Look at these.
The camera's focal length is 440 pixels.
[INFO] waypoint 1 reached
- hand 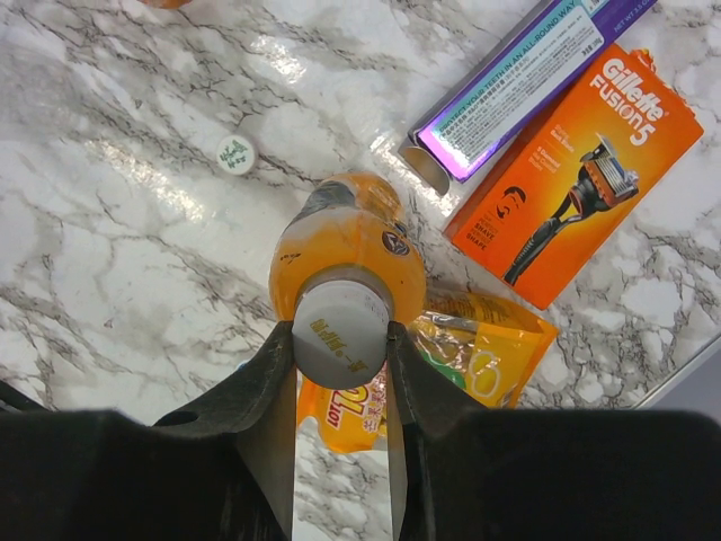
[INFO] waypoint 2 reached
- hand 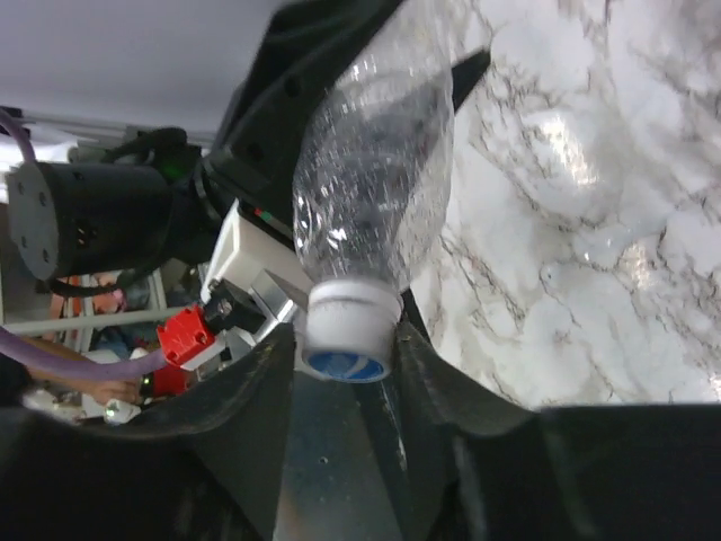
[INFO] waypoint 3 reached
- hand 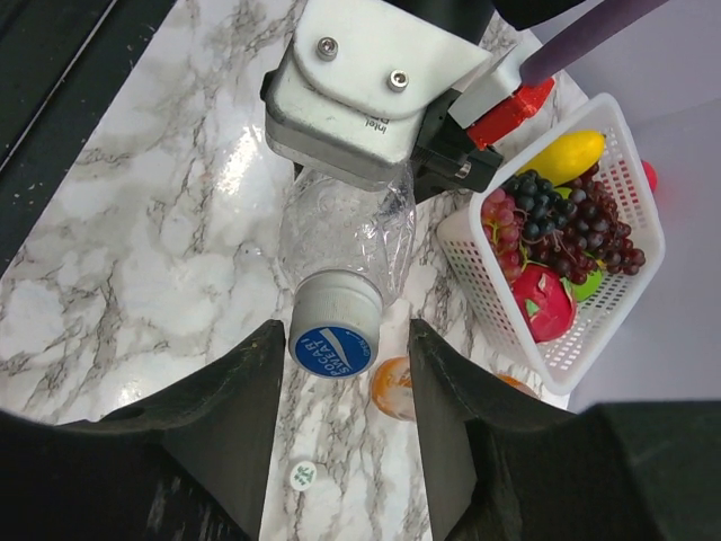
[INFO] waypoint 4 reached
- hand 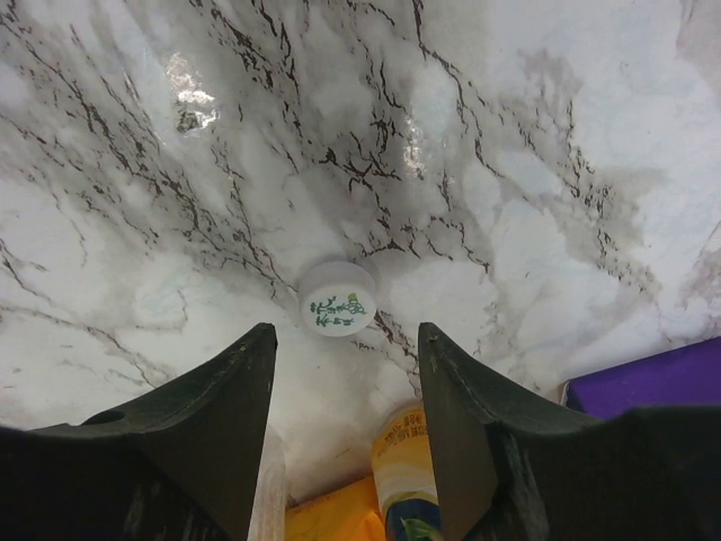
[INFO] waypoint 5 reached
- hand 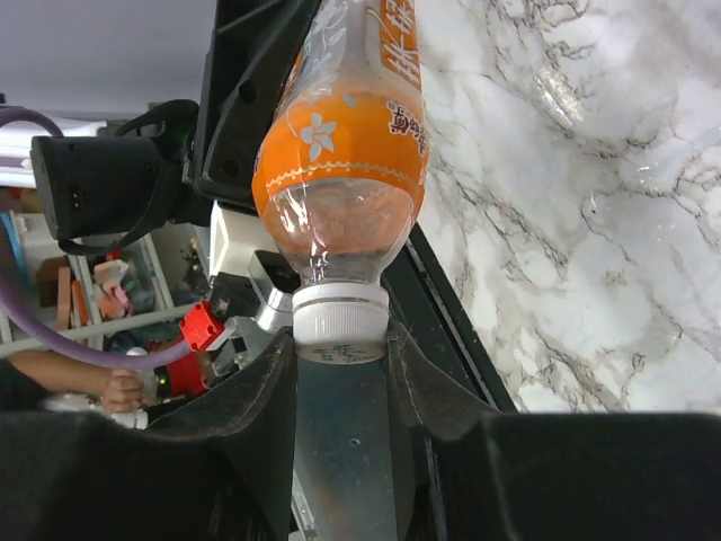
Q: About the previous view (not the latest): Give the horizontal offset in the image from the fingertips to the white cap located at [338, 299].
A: 0.1 inches left
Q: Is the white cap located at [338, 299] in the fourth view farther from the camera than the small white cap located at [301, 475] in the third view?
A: nope
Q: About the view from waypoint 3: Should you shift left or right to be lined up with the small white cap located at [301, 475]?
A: left
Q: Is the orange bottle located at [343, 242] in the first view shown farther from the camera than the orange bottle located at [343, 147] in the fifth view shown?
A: yep
